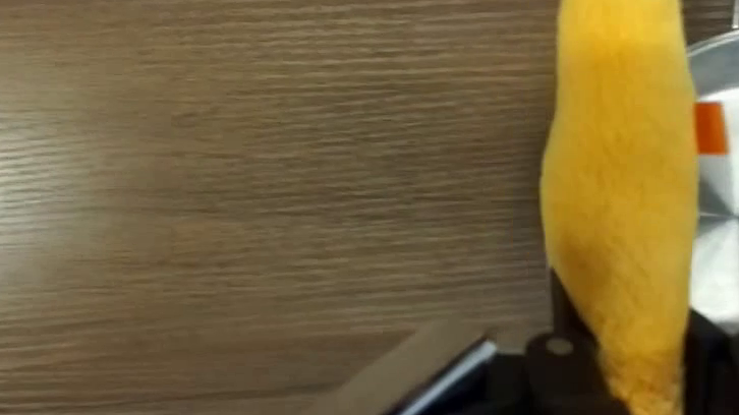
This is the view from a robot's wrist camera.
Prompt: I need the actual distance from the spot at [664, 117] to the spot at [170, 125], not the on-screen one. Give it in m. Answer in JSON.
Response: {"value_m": 0.191}

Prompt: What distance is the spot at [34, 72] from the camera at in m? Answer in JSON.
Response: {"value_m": 0.281}

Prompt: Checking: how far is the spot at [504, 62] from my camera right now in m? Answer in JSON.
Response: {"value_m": 0.250}

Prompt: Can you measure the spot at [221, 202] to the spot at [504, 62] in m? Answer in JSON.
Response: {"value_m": 0.116}

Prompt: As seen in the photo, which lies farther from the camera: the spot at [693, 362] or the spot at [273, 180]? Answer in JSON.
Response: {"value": "spot at [273, 180]"}

